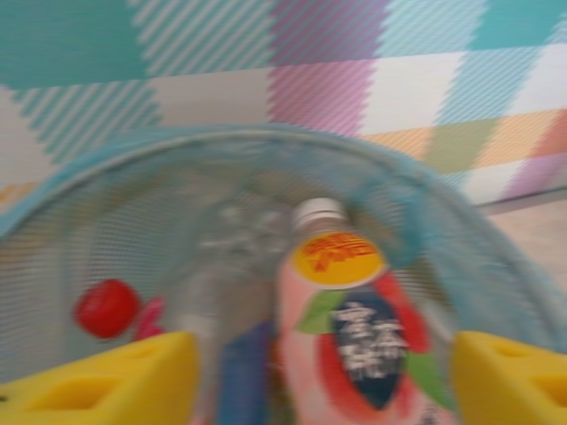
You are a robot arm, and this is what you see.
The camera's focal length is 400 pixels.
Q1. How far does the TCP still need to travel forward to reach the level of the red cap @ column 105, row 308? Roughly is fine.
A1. 94 millimetres

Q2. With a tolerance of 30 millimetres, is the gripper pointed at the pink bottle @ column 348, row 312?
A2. no

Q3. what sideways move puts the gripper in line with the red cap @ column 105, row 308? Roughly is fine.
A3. left: 113 millimetres

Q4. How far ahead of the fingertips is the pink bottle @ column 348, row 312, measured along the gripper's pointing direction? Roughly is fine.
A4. 61 millimetres

